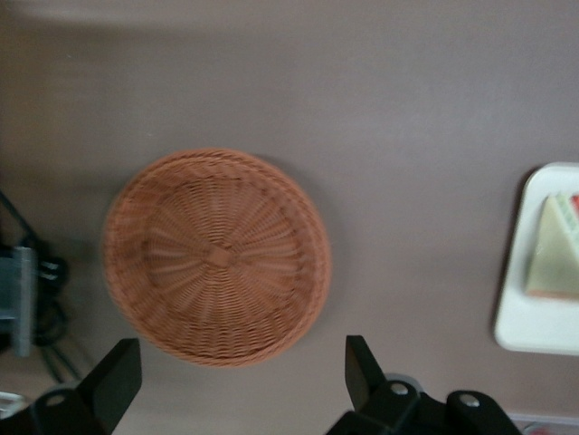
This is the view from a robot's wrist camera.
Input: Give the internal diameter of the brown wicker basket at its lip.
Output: About 274 mm
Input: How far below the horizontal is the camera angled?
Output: About 77°
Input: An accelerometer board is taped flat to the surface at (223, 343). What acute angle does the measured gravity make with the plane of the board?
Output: About 45°
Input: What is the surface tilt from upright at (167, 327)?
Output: About 36°
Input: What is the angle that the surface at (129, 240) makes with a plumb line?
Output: About 33°
